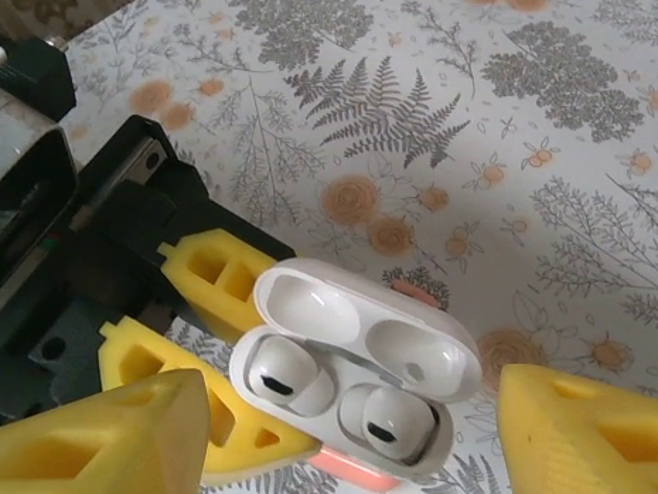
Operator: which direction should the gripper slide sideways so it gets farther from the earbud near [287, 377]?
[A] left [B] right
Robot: [B]
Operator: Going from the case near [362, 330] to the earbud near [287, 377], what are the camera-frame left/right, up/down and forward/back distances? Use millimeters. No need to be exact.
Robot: Left by 18 mm, down by 10 mm and back by 4 mm.
